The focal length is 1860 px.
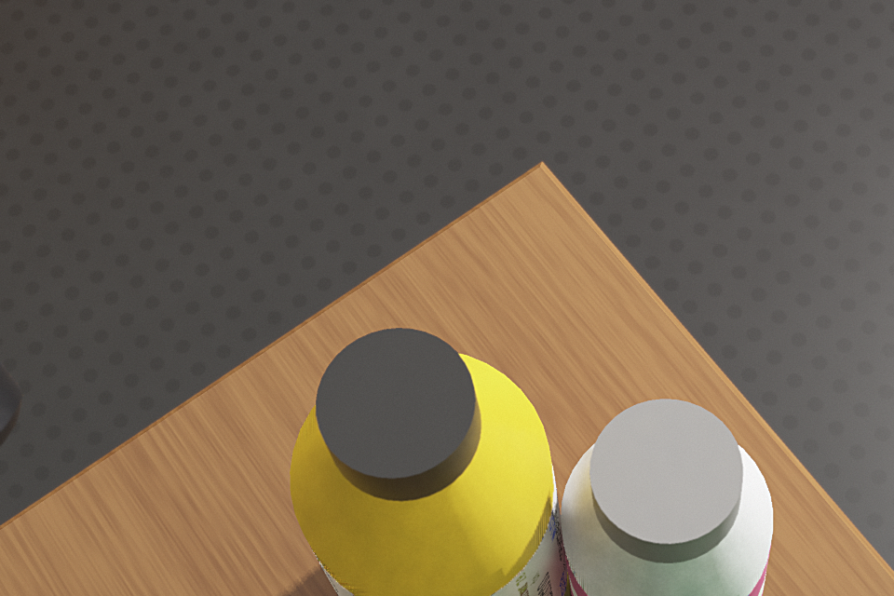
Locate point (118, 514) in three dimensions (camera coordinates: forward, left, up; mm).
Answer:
(472, 83, -55)

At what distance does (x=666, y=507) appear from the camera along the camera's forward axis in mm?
361

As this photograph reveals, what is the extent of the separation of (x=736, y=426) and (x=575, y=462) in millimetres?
41

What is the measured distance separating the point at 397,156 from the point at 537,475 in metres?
0.972

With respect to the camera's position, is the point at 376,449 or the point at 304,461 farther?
the point at 304,461

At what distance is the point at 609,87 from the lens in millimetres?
1337

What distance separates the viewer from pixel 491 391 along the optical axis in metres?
0.370

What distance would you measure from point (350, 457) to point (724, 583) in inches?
3.44

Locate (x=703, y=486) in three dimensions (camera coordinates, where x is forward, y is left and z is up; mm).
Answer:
(362, -50, -37)

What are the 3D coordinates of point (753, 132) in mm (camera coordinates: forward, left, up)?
(1309, -216, 116)

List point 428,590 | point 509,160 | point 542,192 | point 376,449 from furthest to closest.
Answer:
point 509,160 → point 542,192 → point 428,590 → point 376,449

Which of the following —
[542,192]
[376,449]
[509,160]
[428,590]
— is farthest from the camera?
[509,160]

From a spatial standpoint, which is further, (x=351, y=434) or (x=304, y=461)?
(x=304, y=461)

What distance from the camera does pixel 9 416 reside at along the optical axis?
0.266 meters

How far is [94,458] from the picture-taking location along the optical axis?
1.257m

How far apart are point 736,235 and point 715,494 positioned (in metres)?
0.931

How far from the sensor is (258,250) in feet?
4.302

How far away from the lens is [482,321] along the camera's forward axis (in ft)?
1.588

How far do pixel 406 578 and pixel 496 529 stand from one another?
20 millimetres

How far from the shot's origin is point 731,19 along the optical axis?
135.1 centimetres

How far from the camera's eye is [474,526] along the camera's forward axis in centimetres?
36.0

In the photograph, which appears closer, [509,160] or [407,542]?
[407,542]

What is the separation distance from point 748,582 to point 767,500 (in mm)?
18
